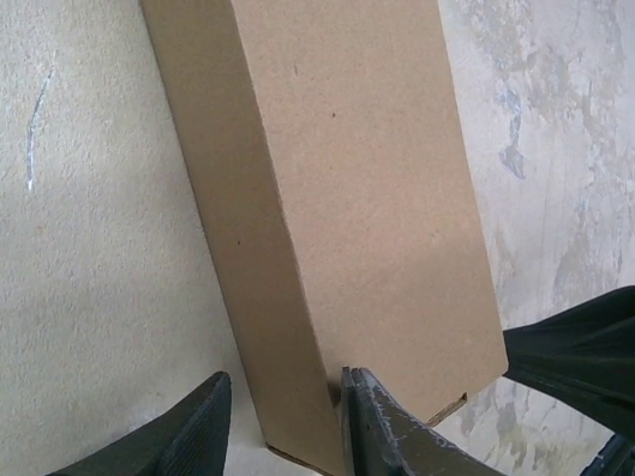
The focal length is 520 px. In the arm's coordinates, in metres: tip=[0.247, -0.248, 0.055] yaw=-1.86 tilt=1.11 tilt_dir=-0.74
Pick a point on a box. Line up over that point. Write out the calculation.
Box: at (310, 83)
Going straight down, the gripper lands at: (210, 368)
Offset right in the picture ≈ 0.002 m
Offset up in the picture ≈ 0.086 m
Picture right, in the arm's axes = (cos(yaw), sin(yaw)) = (cos(-1.86), sin(-1.86)) = (-0.285, -0.958)
Picture up, in the arm's axes = (-sin(yaw), cos(yaw)) = (0.958, -0.285)
Move = offset right × picture right + offset up × picture up = 0.002 × (-0.285, -0.958) + 0.086 × (0.958, -0.285) = (0.082, -0.026) m
Goal = tip + move = (0.247, -0.248) + (0.082, -0.026) = (0.329, -0.274) m
Length of the move = √(0.082² + (-0.026)²) = 0.086 m
Lined up already (within 0.02 m)? 0.086 ≥ 0.02, so no
